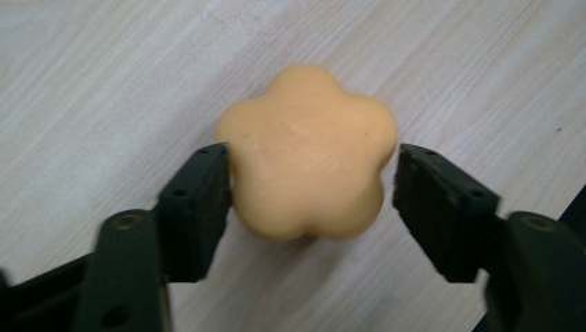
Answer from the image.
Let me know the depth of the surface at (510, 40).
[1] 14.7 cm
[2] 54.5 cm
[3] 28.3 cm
1
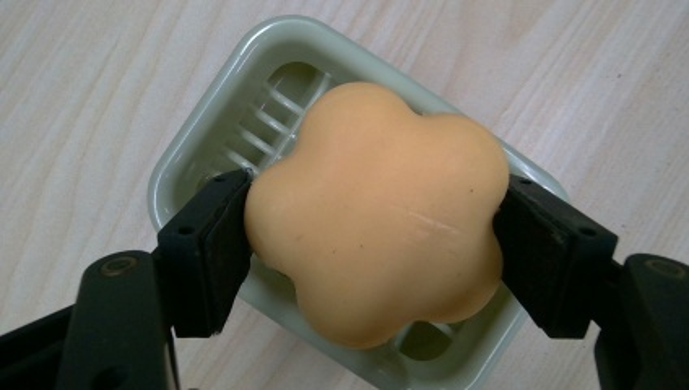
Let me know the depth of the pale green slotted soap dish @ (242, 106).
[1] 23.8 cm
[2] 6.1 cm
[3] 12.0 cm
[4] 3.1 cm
3
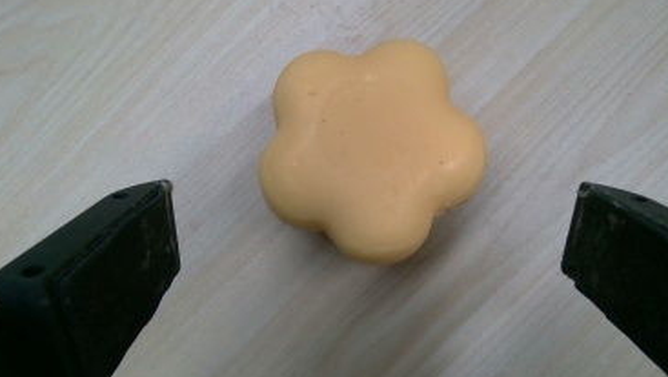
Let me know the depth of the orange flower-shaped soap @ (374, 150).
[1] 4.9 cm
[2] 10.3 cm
2
